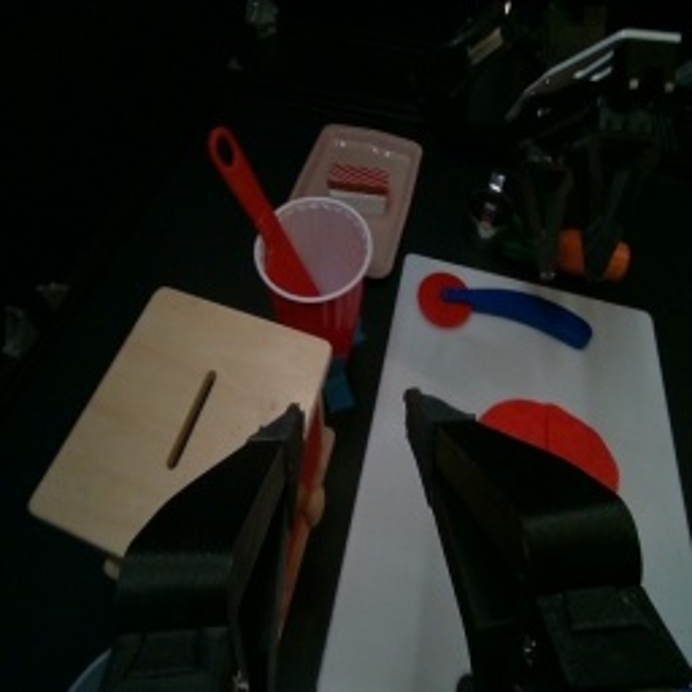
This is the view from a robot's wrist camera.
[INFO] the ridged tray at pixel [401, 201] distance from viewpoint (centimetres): 62.4
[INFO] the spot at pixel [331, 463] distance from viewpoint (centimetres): 41.9
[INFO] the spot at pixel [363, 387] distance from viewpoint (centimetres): 46.1
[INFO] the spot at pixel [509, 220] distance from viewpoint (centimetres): 56.4
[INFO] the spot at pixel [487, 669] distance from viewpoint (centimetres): 9.8
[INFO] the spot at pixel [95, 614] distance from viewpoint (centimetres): 35.4
